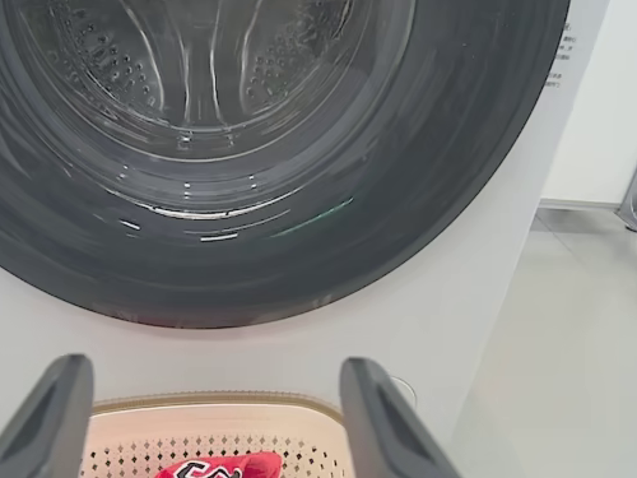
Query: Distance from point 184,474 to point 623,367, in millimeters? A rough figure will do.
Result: The real-world distance between point 623,367 and point 184,474 is approximately 709 mm.
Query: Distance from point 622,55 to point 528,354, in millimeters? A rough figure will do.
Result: The real-world distance between point 528,354 and point 622,55 is approximately 541 mm.
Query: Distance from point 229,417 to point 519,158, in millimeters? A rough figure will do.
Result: The real-world distance between point 519,158 and point 229,417 is approximately 323 mm.
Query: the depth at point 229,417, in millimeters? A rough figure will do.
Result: The image puts point 229,417 at a depth of 554 mm.
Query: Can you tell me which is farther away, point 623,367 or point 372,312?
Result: Between point 623,367 and point 372,312, the greater distance from the camera belongs to point 623,367.
